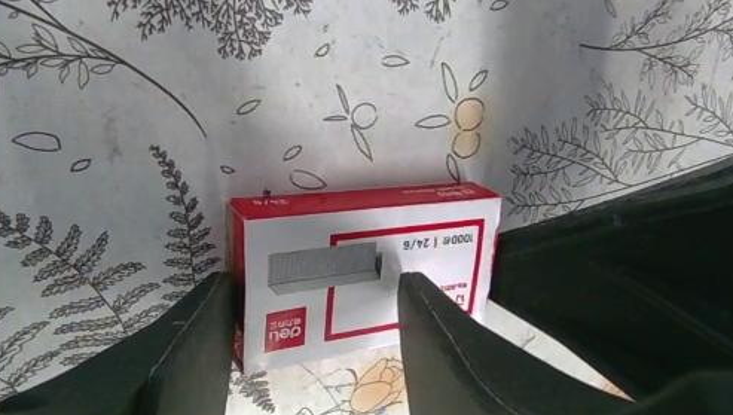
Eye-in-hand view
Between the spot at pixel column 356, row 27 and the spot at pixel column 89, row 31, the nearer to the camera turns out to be the spot at pixel column 89, row 31.
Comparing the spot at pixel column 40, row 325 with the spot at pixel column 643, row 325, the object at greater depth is the spot at pixel column 643, row 325.
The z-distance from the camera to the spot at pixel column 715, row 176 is fourteen centimetres.
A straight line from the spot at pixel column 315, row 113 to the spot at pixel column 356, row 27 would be two centimetres long.
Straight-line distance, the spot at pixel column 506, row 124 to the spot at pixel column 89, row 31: eleven centimetres.
